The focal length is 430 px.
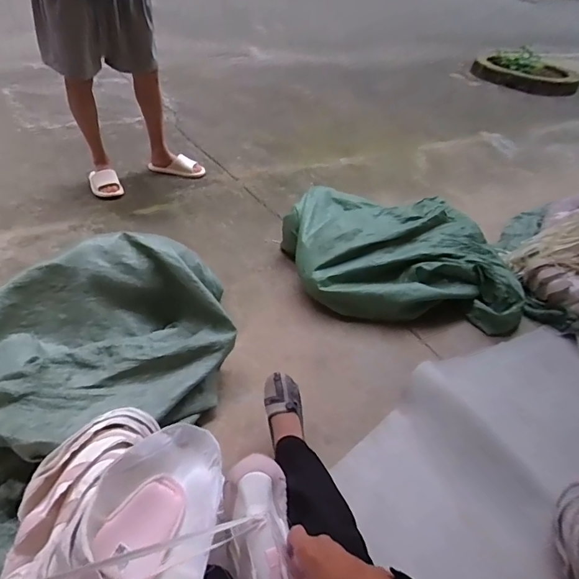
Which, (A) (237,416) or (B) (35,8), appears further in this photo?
(B) (35,8)

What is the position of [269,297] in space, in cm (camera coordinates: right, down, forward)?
(-7.7, 3.2, 162.5)

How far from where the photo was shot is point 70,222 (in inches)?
73.42

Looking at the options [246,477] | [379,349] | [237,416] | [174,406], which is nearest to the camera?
[246,477]

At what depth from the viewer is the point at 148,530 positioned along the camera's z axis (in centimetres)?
54.6

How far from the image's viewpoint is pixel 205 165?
7.676ft

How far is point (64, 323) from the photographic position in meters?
1.034

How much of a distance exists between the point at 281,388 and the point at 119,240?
1.833ft

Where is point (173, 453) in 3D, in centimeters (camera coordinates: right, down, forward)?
(-16.0, 22.6, 59.1)

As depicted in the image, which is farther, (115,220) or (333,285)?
(115,220)

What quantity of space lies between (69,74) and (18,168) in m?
0.860

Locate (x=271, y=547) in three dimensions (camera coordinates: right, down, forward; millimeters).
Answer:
(-24, 337, 559)

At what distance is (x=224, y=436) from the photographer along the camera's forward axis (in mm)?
1082

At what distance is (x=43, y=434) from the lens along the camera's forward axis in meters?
0.871

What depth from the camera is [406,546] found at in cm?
90.1

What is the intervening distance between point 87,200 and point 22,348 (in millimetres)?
1169

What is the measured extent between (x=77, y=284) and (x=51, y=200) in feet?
3.668

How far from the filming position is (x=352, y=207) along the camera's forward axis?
1677 millimetres

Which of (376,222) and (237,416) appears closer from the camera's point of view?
(237,416)

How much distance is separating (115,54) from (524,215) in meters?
2.140

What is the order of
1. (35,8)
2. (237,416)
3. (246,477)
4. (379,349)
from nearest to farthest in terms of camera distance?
(246,477) → (237,416) → (379,349) → (35,8)

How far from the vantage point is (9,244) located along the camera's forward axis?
1542 mm

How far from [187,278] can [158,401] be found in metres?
0.317
